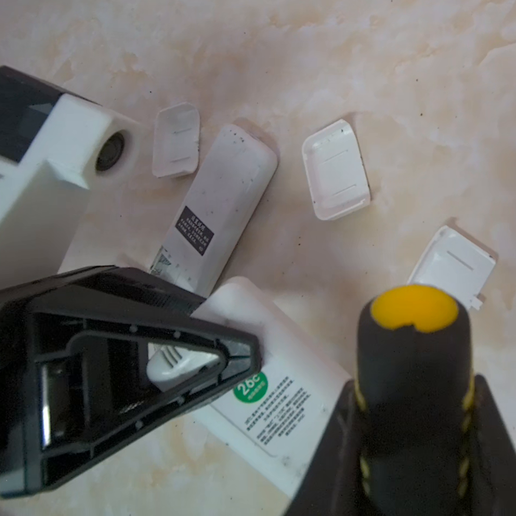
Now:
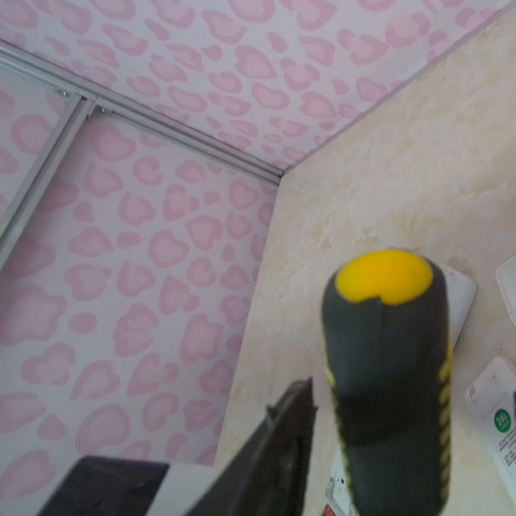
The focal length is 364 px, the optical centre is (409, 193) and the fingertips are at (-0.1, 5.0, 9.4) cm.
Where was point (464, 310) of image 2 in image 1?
[255, 192]
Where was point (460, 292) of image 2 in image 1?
[251, 167]
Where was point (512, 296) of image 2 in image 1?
[321, 179]
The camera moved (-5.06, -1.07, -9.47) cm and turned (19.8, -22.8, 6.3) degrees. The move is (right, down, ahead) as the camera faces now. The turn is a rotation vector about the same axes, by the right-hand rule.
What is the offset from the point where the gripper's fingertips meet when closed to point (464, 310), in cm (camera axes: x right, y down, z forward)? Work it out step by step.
In image 1: (255, 192)
Lens distortion: small
Without the rotation = (255, 192) rotated by (-19.8, 22.8, -6.3) degrees = (412, 328)
Parallax in x = 412 − 464 = -52 px
Pixels from centre = 412 − 409 = 3 px
Depth = (focal length × move right − pixels from centre × move ahead) ÷ parallax = (364 × (-5.06) − 3 × (-9.47)) ÷ (-52) = (-1841.84 − (-28.41)) ÷ (-52) = -1813.43 ÷ (-52) = 34.9 cm
Right of the camera ≈ 5.2 cm
Down from the camera ≈ 10.5 cm
Offset = (right, down, depth) − fingertips = (5.2, 10.5, 34.9) − (-0.1, 5.0, 9.4) = (5.3, 5.5, 25.5) cm
Between the fingers? no
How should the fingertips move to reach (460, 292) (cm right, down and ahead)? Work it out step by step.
In image 1: (251, 167)
Lens distortion: small
Without the rotation = (251, 167) rotated by (-19.8, 22.8, -6.3) degrees = (408, 303)
Parallax in x = 408 − 460 = -52 px
Pixels from centre = 408 − 409 = -1 px
Depth = (focal length × move right − pixels from centre × move ahead) ÷ parallax = (364 × (-5.06) − (-1) × (-9.47)) ÷ (-52) = (-1841.84 − 9.47) ÷ (-52) = -1851.31 ÷ (-52) = 35.6 cm
Right of the camera ≈ 5.0 cm
Down from the camera ≈ 9.0 cm
Offset = (right, down, depth) − fingertips = (5.0, 9.0, 35.6) − (-0.1, 5.0, 9.4) = (5.1, 4.0, 26.2) cm
Between the fingers? no
